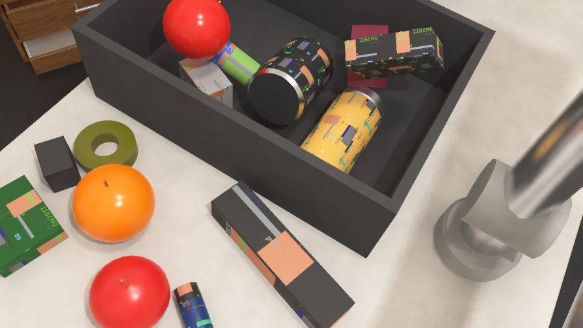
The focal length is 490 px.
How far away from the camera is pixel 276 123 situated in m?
0.595

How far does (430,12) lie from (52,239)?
518 millimetres

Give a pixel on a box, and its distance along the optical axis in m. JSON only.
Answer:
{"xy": [280, 258], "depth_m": 0.508}

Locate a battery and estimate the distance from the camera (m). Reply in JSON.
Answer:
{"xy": [236, 63], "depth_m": 0.593}

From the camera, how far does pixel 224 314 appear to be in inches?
20.06

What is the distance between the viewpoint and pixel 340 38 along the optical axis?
73.2cm

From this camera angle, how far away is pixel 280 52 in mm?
601

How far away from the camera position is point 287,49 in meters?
0.603

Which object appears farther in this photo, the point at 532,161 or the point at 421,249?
the point at 421,249

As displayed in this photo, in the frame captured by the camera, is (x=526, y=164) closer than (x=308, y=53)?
Yes

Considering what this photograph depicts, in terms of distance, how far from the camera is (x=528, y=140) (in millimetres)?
675

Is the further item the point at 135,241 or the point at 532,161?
the point at 135,241

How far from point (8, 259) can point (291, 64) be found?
36.2 cm

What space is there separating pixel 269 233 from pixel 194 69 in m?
0.228

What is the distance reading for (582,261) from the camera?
153.3 cm

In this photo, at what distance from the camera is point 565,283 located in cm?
148.8

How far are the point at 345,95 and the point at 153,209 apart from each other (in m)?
0.264

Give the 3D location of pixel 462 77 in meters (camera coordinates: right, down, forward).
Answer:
(0.196, -0.098, 0.557)

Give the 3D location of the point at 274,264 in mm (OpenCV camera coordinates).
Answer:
(-17, 104, 503)

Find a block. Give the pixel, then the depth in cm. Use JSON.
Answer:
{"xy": [57, 164], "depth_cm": 53.4}
